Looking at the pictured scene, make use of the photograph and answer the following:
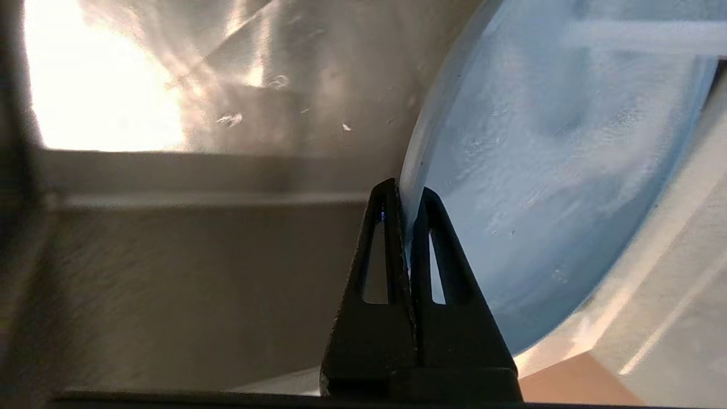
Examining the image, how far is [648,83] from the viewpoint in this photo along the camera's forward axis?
0.173m

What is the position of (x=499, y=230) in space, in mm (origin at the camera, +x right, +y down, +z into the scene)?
(65, 10, 177)

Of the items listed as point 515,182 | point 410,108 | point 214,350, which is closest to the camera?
point 515,182

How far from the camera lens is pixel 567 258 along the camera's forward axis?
0.217 meters

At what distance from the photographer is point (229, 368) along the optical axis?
0.822 ft

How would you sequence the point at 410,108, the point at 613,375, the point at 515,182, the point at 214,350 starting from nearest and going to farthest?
the point at 515,182 → the point at 214,350 → the point at 410,108 → the point at 613,375

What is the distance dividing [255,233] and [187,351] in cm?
12.9

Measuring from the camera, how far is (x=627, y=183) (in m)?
0.208

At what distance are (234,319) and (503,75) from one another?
0.248 m

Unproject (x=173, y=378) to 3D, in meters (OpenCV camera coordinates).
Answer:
(-0.122, 0.108, 0.234)

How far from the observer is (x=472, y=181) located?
0.151 metres

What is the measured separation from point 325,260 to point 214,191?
125mm

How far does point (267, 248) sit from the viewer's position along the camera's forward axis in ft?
1.140

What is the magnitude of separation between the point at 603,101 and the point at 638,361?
529mm

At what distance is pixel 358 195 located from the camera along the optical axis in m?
0.433

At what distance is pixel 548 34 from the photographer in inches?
5.14

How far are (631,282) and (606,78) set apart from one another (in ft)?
1.659

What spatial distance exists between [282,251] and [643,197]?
0.923ft

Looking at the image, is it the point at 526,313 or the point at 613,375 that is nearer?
the point at 526,313

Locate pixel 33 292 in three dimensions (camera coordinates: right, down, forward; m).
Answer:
(-0.217, 0.055, 0.241)

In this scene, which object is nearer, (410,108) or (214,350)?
(214,350)

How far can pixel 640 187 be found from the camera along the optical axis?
8.37 inches

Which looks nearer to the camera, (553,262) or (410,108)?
(553,262)
